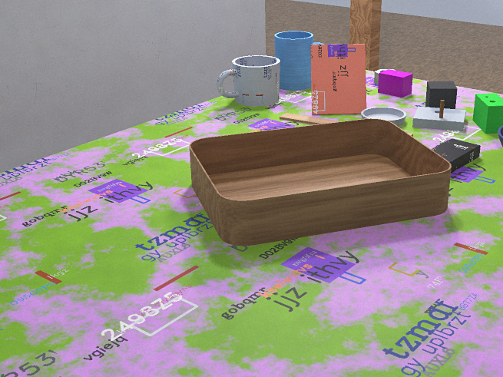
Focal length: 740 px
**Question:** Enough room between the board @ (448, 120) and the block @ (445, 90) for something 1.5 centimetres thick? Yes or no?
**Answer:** No

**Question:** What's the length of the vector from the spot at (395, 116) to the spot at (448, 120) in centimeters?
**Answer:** 9.0 centimetres

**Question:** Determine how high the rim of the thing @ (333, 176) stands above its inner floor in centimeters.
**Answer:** 5.0 centimetres

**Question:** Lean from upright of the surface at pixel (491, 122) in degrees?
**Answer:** 0°

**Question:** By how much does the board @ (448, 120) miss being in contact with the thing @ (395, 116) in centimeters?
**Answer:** 1.2 centimetres

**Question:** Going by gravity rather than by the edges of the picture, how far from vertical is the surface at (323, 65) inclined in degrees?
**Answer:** 29°

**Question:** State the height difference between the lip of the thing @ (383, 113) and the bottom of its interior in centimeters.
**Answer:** 0.9 centimetres

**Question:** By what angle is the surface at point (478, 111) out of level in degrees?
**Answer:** 90°

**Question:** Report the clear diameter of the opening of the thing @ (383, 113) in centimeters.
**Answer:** 6.1 centimetres

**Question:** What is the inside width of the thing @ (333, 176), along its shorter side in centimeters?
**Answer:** 19.5 centimetres

